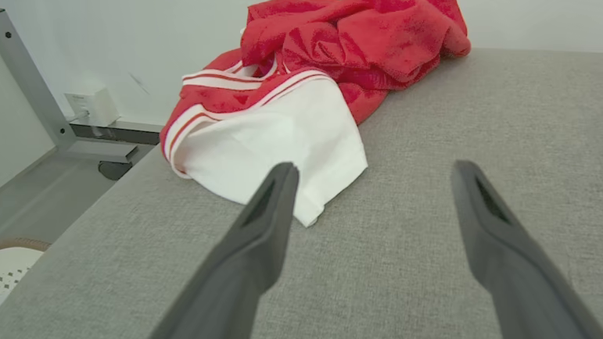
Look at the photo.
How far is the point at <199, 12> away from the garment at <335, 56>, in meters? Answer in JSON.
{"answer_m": 0.532}
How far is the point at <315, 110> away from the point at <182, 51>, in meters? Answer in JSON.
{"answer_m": 0.644}
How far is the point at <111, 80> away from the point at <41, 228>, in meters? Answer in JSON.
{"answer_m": 0.342}
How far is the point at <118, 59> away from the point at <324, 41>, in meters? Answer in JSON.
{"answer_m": 0.739}
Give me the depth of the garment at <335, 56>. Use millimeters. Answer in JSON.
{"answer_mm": 303}
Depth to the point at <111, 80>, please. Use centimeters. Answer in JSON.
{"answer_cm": 94.8}
